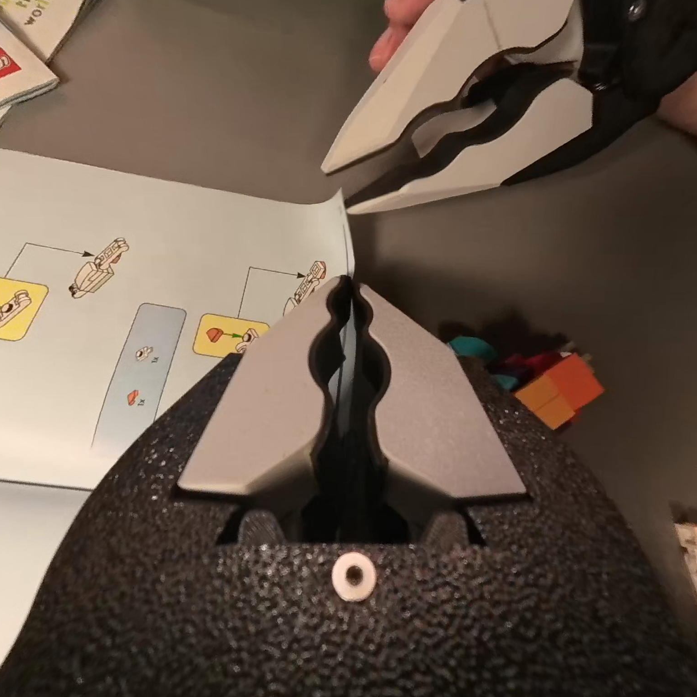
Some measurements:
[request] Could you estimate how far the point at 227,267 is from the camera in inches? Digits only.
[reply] 5.8
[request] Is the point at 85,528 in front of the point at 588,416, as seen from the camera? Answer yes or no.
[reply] yes
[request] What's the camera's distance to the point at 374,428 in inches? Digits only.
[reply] 3.0
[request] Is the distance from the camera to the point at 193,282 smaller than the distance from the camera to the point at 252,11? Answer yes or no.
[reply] yes
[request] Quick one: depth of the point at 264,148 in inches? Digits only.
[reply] 6.8
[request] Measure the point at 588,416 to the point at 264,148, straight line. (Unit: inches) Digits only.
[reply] 7.6
